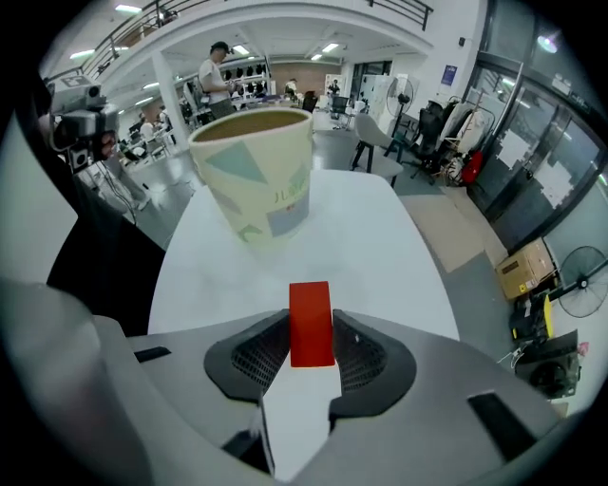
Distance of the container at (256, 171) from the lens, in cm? about 14.4 centimeters
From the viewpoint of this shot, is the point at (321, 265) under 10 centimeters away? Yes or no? no
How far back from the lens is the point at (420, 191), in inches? about 65.8 inches
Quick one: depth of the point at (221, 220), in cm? about 29.9 centimeters
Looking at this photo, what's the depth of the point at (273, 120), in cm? about 21.4 centimeters
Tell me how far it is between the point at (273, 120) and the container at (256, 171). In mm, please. about 165 millimeters
